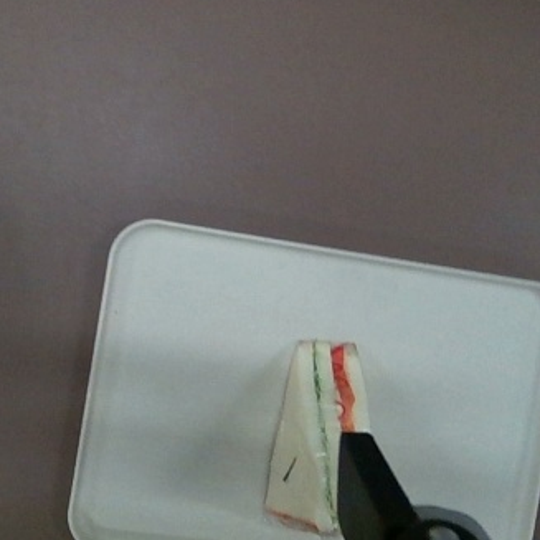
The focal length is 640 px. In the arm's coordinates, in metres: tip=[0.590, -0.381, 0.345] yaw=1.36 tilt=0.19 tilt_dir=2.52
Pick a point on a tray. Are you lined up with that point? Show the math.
Tray: at (207, 307)
Spot straight below the gripper: (152, 305)
Offset right in the picture ≈ 0.043 m
Offset up in the picture ≈ -0.003 m
Picture right, in the arm's axes = (cos(yaw), sin(yaw)) = (cos(1.36), sin(1.36)) = (0.209, 0.978)
Picture up, in the arm's axes = (-sin(yaw), cos(yaw)) = (-0.978, 0.209)
Move = offset right * picture right + offset up * picture up = 0.043 * (0.209, 0.978) + (-0.003) * (-0.978, 0.209) = (0.012, 0.041) m
Target = tip + move = (0.590, -0.381) + (0.012, 0.041) = (0.602, -0.340) m
Distance to move = sqrt(0.012^2 + 0.041^2) = 0.043 m
Lined up (within 0.02 m)? 0.043 >= 0.02, so no
